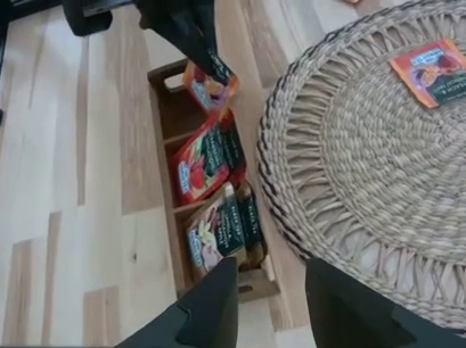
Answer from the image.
Q1. Gripper needs to go left or right to reach the orange tea sachet @ [442, 77]?
A1. right

Q2. in gripper-cam coordinates, is the orange tea sachet @ [442, 77] an up move or a down move?
A2. up

Q3. What advance is still needed to bring the fingertips level with the orange tea sachet @ [442, 77]? Measure in inches. Number only.
A3. 12

